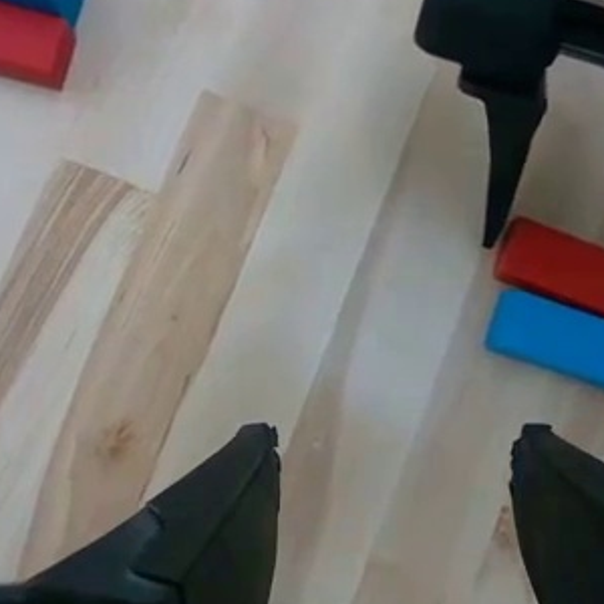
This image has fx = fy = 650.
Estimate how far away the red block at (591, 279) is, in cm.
27.3
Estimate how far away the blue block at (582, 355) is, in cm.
26.2
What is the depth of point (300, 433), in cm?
26.2
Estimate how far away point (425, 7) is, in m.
0.19
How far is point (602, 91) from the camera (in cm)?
28.2
